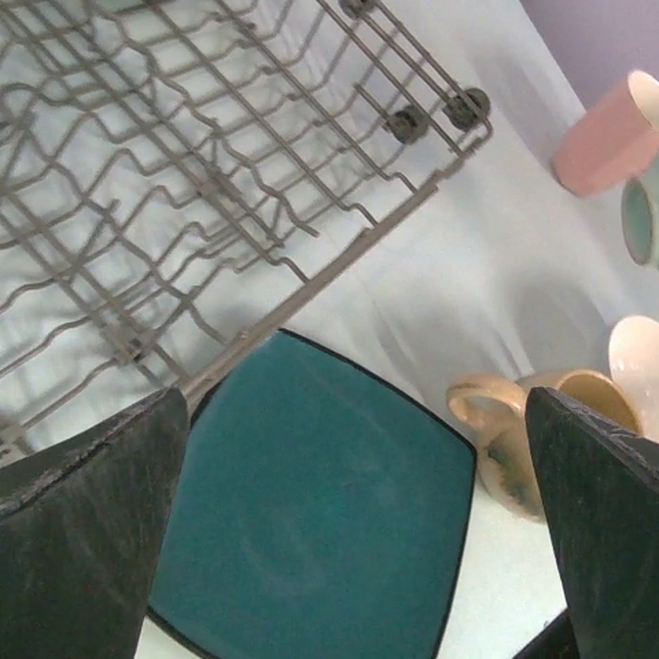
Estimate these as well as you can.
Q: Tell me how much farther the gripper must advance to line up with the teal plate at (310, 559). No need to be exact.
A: 3 centimetres
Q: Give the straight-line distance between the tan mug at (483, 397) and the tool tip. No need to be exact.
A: 24 centimetres
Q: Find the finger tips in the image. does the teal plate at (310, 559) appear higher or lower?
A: lower
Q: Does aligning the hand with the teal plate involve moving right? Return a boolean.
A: false
